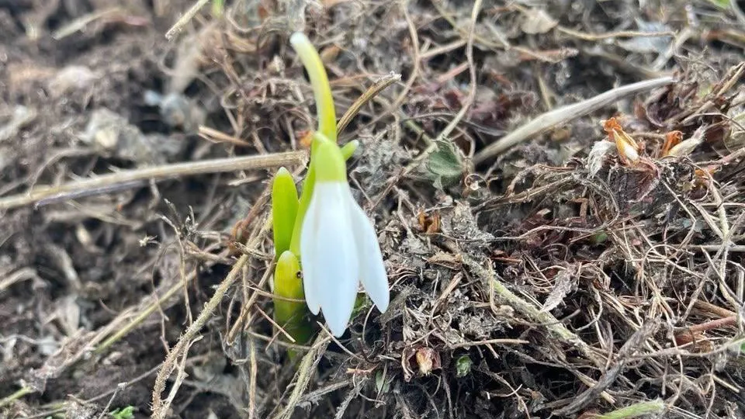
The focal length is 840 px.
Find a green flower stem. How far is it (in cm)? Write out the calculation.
Location: (311, 186)
Edge pixels: (289, 248), (328, 140)
Apparent span = √((328 − 289)² + (248 − 140)²) = 115 px
Real span ≈ 1.7 cm
Depth = focal length × real span / apparent span = 840 × 1.7 / 115 = 12.4 cm
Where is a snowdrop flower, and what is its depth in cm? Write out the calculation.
Location: (338, 244)
Edge pixels: (321, 134), (343, 333)
Apparent span = √((343 − 321)² + (333 − 134)²) = 200 px
Real span ≈ 2.7 cm
Depth = focal length × real span / apparent span = 840 × 2.7 / 200 = 11.3 cm
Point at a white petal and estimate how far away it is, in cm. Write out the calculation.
Location: (334, 254)
Edge pixels: (329, 183), (337, 335)
Apparent span = √((337 − 329)² + (335 − 183)²) = 152 px
Real span ≈ 2.1 cm
Depth = focal length × real span / apparent span = 840 × 2.1 / 152 = 11.6 cm
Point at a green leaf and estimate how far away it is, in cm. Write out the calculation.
Location: (292, 292)
Edge pixels: (283, 252), (299, 344)
Apparent span = √((299 − 283)² + (344 − 252)²) = 93 px
Real span ≈ 1.5 cm
Depth = focal length × real span / apparent span = 840 × 1.5 / 93 = 13.5 cm
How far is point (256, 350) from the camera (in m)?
0.144
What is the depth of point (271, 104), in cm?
16.7
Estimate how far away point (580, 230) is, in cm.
13.6
